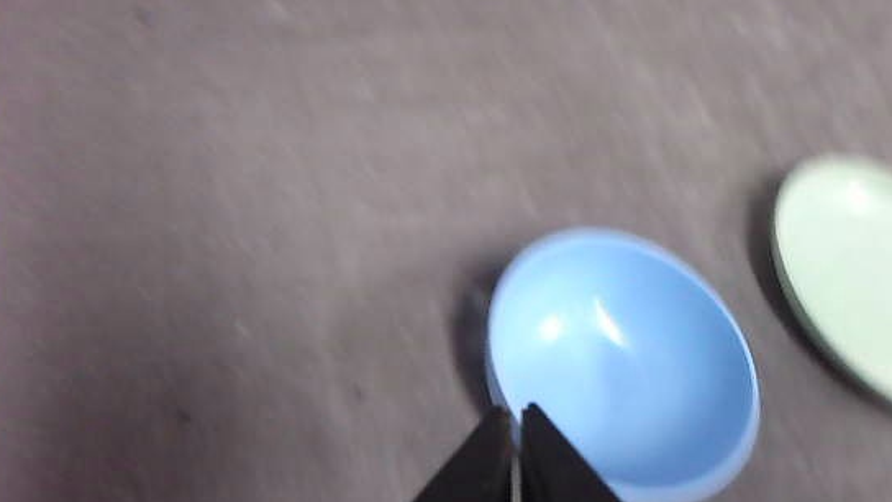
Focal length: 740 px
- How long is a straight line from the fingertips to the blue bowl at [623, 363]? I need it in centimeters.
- around 28.1 centimeters
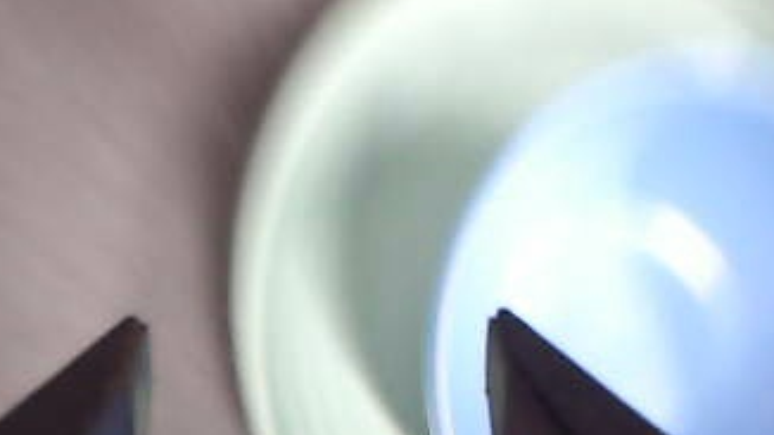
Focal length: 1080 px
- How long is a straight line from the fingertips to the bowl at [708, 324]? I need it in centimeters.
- around 19.9 centimeters
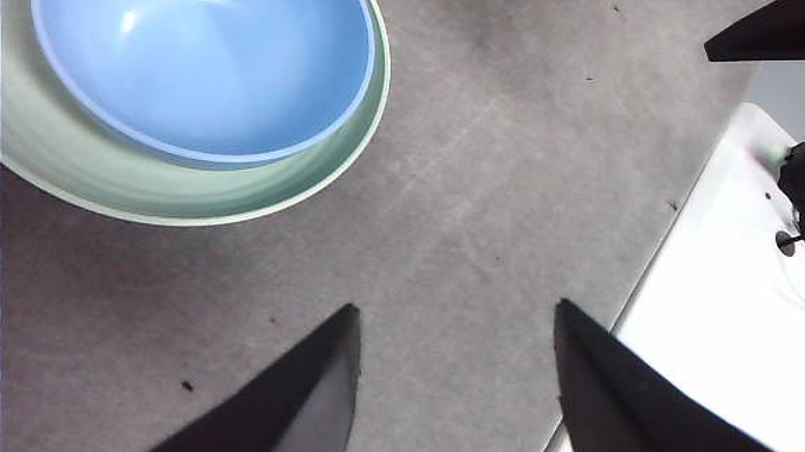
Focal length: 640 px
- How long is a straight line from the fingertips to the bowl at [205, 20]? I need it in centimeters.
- around 23.4 centimeters
